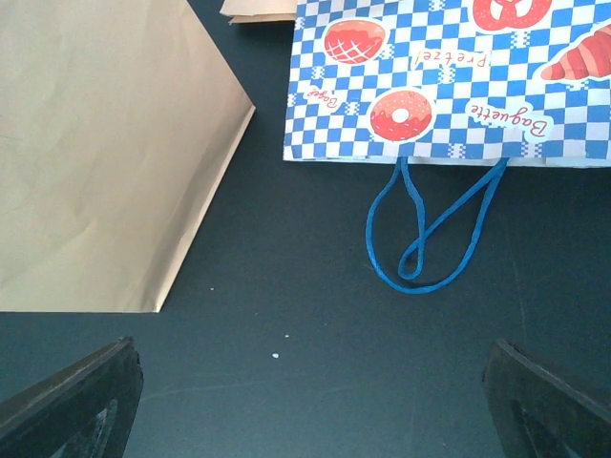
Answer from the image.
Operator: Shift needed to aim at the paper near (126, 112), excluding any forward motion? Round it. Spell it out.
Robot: left: eleven centimetres, then up: four centimetres
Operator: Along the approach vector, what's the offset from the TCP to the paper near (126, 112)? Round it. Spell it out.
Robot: fifteen centimetres
